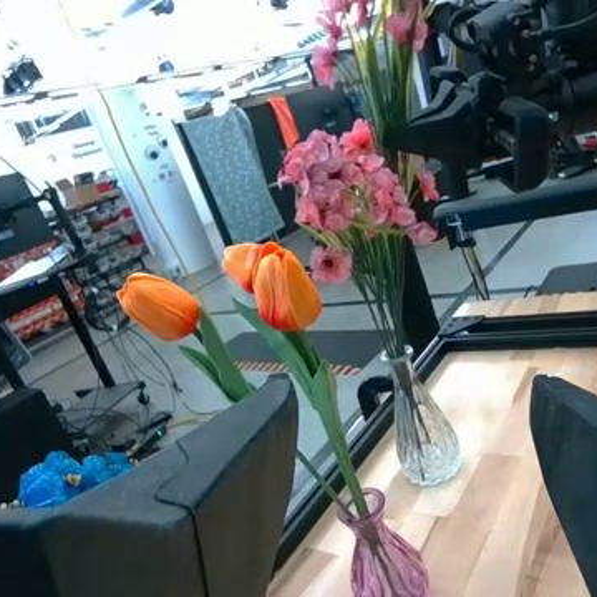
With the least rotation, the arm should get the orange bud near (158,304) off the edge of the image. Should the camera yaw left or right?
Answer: right
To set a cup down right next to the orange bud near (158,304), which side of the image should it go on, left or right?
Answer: left
